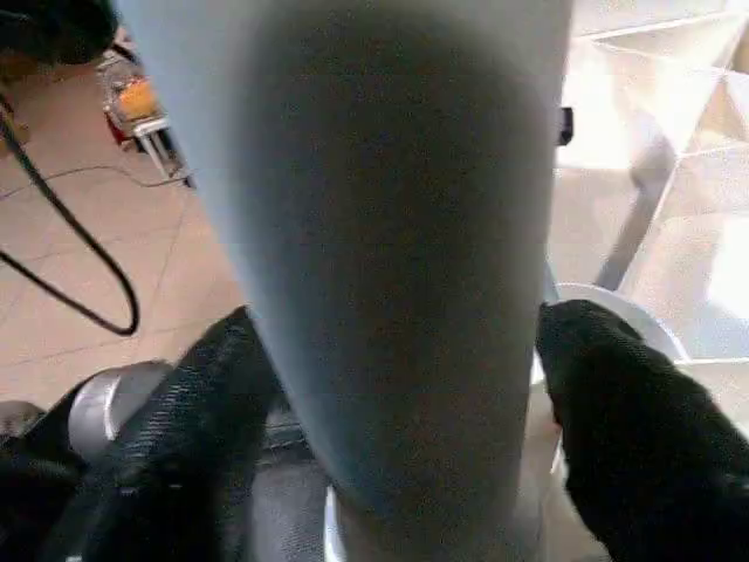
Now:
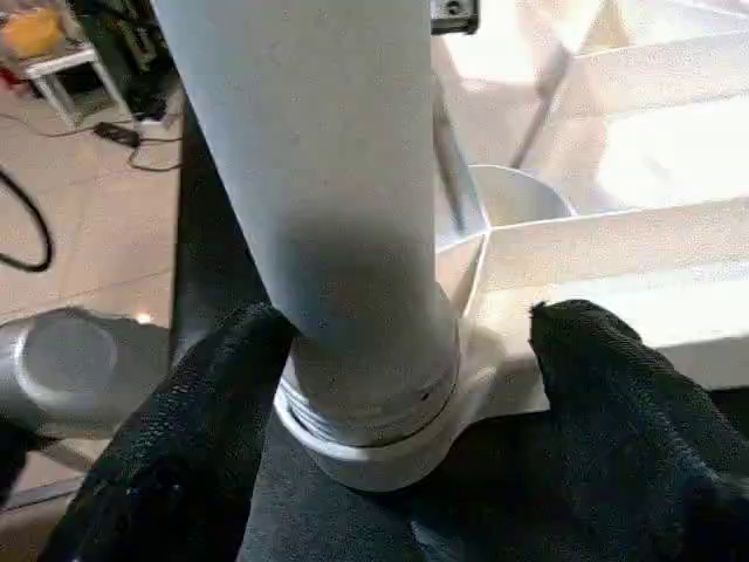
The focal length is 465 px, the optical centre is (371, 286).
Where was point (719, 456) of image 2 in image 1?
on the gripper
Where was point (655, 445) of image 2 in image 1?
on the gripper
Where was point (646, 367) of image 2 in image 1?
on the gripper
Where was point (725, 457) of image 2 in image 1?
on the gripper
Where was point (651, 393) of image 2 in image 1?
on the gripper
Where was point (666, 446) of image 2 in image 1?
on the gripper
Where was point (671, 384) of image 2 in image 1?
on the gripper
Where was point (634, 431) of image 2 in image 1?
on the gripper
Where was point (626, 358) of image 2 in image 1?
on the gripper
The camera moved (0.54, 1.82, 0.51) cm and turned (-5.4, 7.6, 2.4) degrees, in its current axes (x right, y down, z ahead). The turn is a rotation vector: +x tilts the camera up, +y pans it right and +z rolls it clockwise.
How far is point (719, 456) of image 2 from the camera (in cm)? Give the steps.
In image 1: it moves with the camera, so can't triangulate
Estimated depth ≈ 6.1 cm
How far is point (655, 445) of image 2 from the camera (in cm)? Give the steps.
In image 1: it moves with the camera, so can't triangulate
Estimated depth ≈ 6.8 cm
